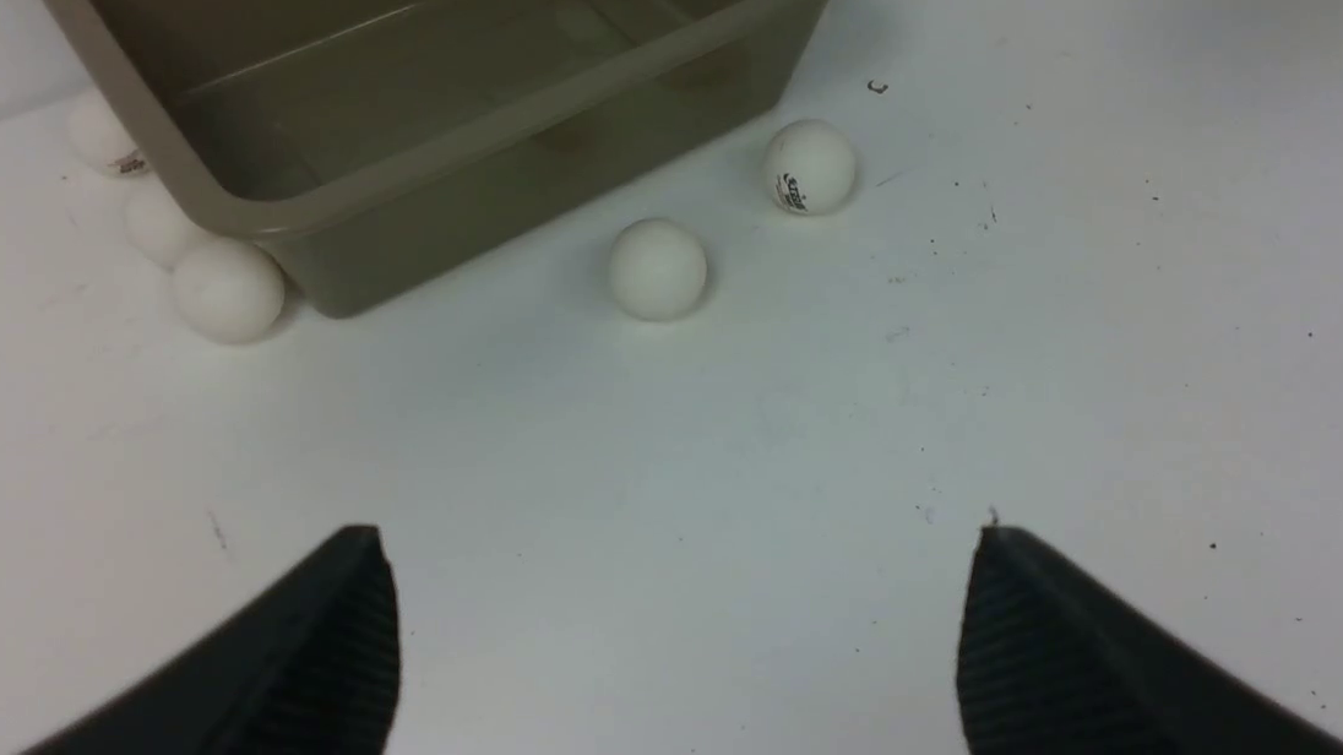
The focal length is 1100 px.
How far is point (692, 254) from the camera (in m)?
0.428
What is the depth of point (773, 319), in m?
0.455
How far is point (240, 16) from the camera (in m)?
0.519
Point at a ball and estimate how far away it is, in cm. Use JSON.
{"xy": [656, 254], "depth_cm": 42.4}
